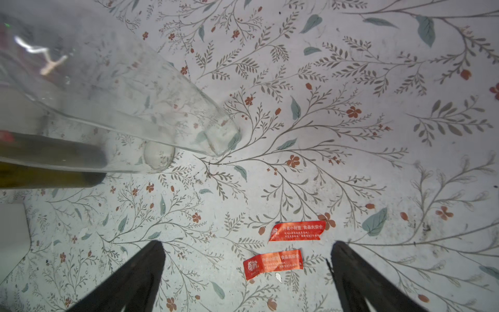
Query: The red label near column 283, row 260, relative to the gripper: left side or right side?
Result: right
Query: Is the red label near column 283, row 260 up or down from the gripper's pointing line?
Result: down
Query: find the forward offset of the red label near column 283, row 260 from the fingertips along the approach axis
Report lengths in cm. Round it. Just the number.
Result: 8
